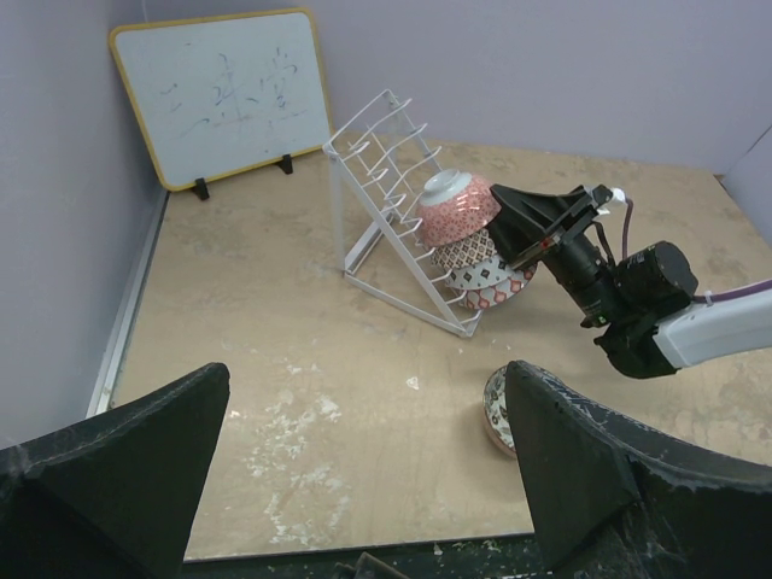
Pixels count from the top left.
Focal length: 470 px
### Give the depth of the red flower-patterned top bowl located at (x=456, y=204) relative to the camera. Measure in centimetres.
54.2cm from the camera.

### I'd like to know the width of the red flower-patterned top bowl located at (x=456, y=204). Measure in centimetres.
Looks like 9.0cm.

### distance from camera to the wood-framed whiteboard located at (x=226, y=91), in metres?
Around 0.682m.

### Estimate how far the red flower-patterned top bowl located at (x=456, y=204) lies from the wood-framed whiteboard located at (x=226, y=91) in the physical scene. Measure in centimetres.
Around 39.7cm, point to point.

